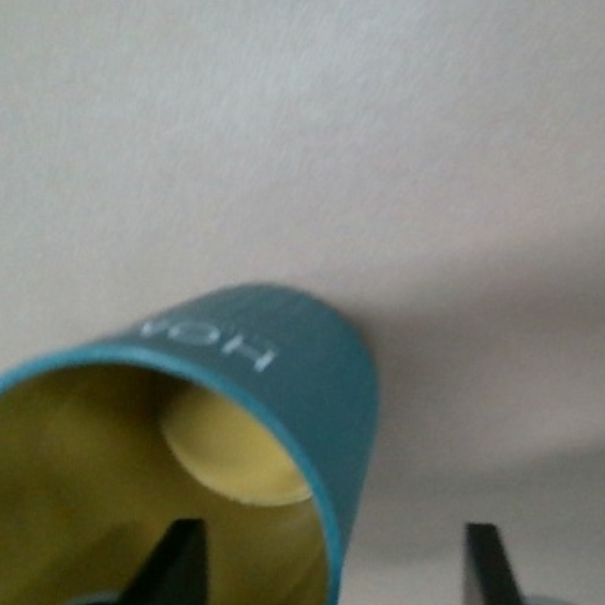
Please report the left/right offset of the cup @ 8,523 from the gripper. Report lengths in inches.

left by 3.0in

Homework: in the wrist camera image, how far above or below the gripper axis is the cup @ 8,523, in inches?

up by 0.4in

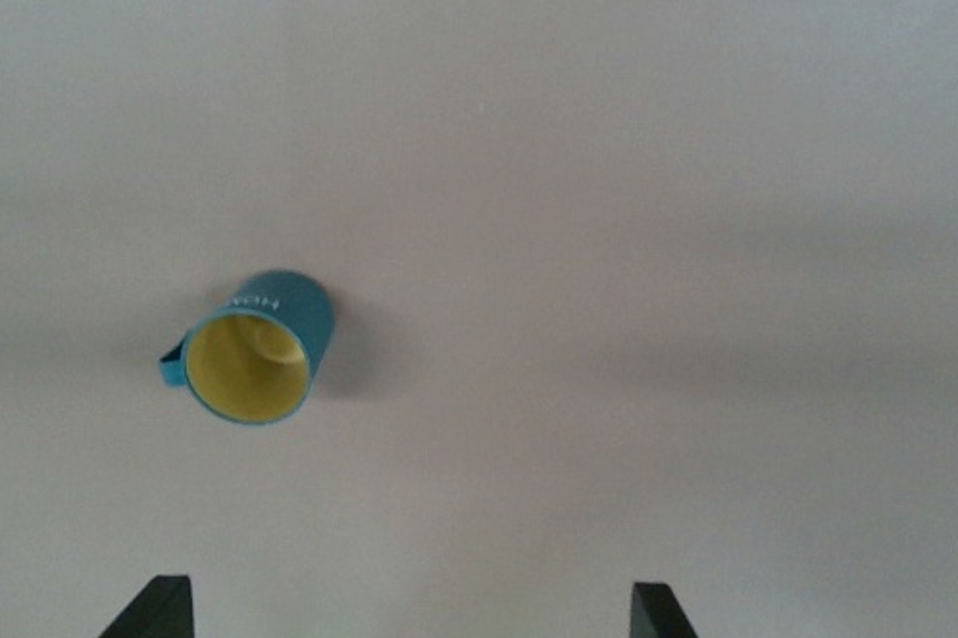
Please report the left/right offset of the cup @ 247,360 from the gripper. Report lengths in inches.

left by 5.9in

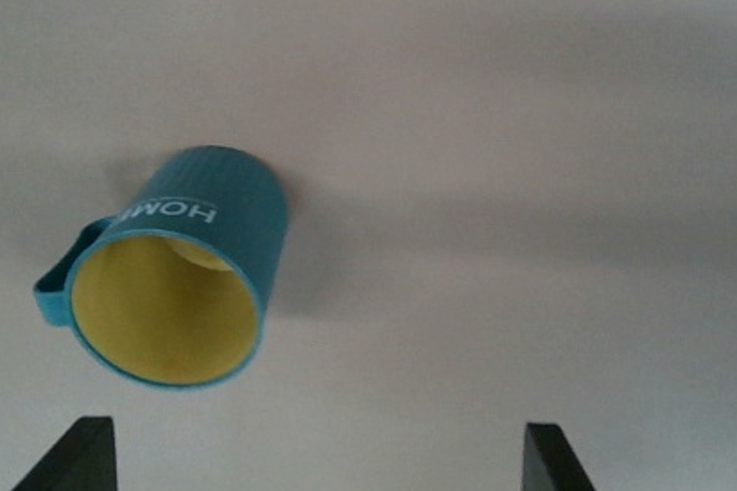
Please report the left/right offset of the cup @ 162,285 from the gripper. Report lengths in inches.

left by 3.7in

